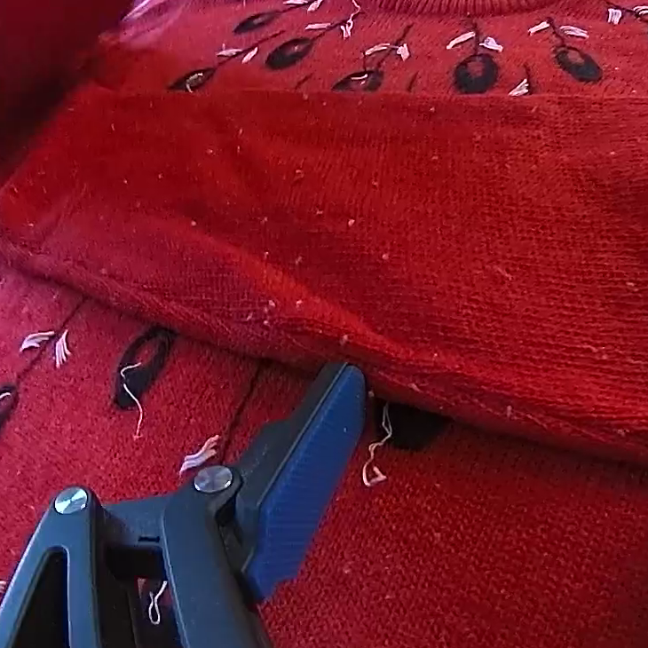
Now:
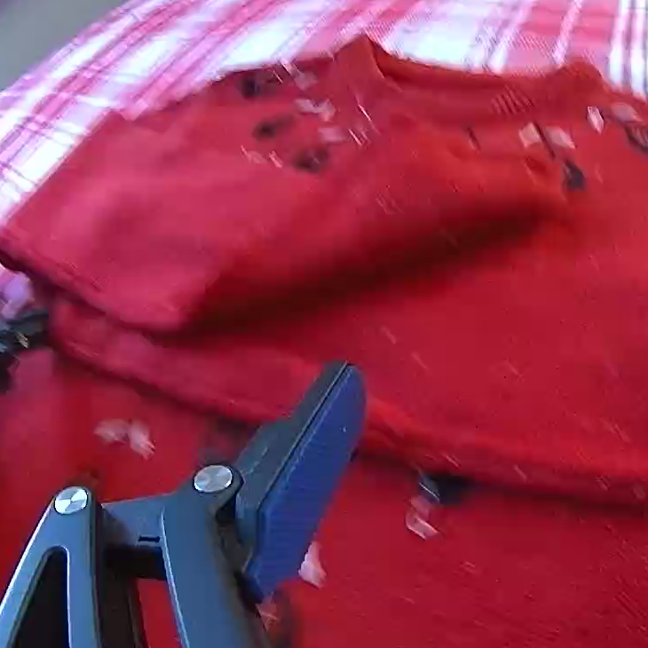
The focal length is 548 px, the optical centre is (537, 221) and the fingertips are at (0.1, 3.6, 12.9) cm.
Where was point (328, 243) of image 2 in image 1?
[302, 134]
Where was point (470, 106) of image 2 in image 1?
out of view
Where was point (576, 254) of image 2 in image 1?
[590, 148]
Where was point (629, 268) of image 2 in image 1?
out of view
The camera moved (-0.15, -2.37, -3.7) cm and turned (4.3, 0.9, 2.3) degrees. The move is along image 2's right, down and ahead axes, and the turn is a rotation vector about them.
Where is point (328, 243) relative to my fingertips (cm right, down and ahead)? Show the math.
Same point in image 1: (302, 134)
Lens distortion: too large to triangulate
Depth by eye ~ 19.3 cm
Right of the camera ~ -7.8 cm
Down from the camera ~ 0.8 cm
Offset = (right, down, depth) - fingertips = (-7.8, 0.8, 19.3) - (0.1, 3.6, 12.9) = (-7.9, -2.8, 6.4) cm
Would the fingertips close on that exact spot? no
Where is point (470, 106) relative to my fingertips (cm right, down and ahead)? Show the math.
Same point in image 1: out of view, so can't triangulate
Depth by eye ~ 29.4 cm
Right of the camera ~ -3.7 cm
Down from the camera ~ -6.3 cm
Offset = (right, down, depth) - fingertips = (-3.7, -6.3, 29.4) - (0.1, 3.6, 12.9) = (-3.8, -9.9, 16.5) cm
Would the fingertips close on that exact spot? no
